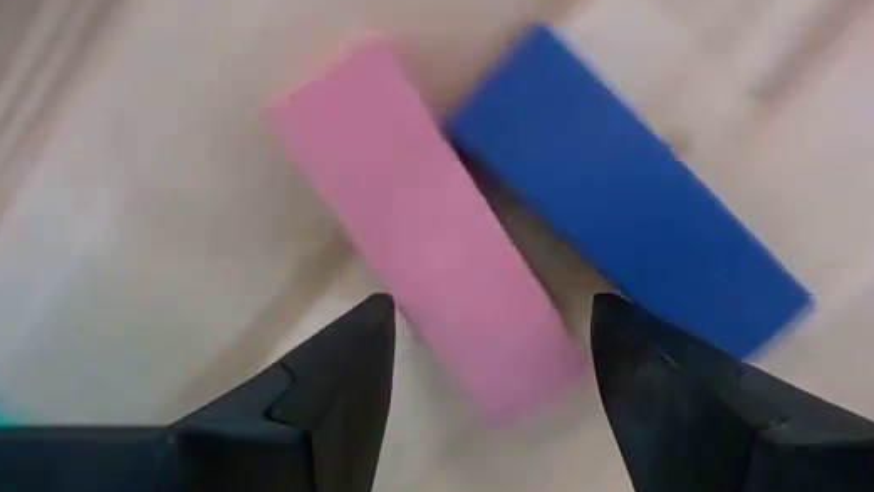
With left and right reversed by mistake, which of the blue block at pixel 623,214 or the pink block at pixel 413,222 would be picked as 'the one on the right'? -> the pink block
Sweeping your gaze from the left side of the picture, which of the blue block at pixel 623,214 or the pink block at pixel 413,222 would you notice earlier? -> the pink block
